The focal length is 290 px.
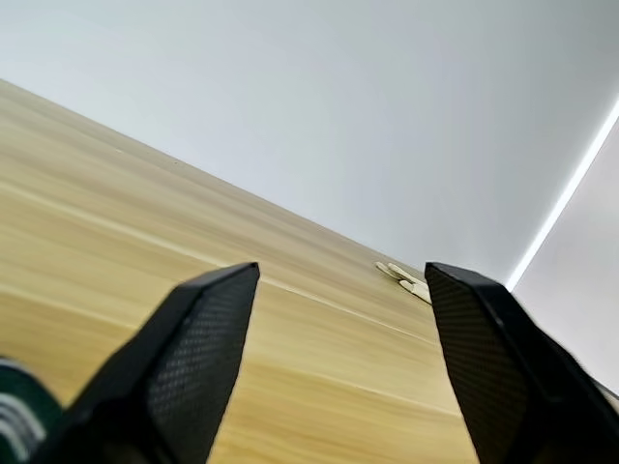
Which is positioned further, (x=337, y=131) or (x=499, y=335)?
(x=337, y=131)

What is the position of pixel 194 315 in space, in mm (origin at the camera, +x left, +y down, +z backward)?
(25, 14, -63)

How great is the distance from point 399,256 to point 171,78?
623 millimetres

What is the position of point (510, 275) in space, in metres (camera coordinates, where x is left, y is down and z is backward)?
(-0.569, 0.074, -0.843)

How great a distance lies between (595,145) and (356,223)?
653 mm

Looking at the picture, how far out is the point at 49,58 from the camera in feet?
1.518

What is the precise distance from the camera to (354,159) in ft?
2.153

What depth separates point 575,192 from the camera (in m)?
0.763

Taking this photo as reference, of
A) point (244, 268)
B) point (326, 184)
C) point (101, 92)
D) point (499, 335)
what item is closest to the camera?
point (499, 335)

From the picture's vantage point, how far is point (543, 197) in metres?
0.785

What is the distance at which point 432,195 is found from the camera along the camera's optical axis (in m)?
0.729

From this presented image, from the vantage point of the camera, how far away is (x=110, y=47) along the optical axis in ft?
1.571

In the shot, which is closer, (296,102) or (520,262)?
(296,102)

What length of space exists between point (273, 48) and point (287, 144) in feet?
0.548

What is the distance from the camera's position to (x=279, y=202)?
2.144 ft

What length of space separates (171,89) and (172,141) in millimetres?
89

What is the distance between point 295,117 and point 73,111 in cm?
38.8

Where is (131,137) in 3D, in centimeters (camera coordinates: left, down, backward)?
(33.1, -20.5, -53.9)

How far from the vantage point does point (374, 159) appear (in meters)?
0.667

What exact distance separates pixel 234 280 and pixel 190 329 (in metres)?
0.022

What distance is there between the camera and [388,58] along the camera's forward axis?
0.595 meters

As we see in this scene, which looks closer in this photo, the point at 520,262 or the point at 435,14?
the point at 435,14

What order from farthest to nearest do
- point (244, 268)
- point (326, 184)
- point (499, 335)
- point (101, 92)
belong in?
point (326, 184) > point (101, 92) > point (244, 268) > point (499, 335)
